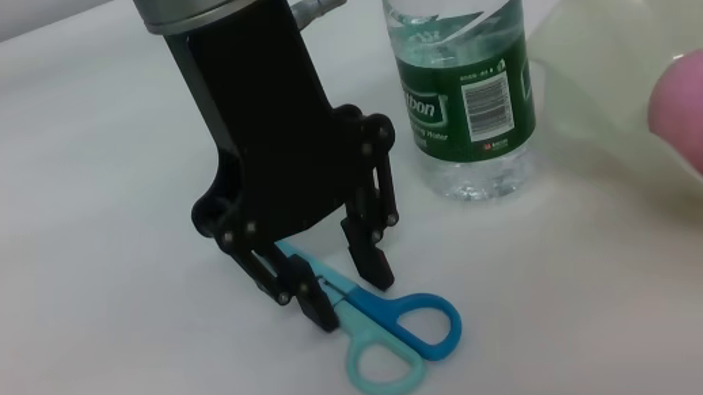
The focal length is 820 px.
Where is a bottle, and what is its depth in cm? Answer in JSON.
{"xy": [458, 56], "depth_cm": 35.6}
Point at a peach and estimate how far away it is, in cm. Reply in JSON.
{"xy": [680, 107], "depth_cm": 34.9}
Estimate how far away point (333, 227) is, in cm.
41.6
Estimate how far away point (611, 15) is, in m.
0.43
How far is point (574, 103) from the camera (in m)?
0.39
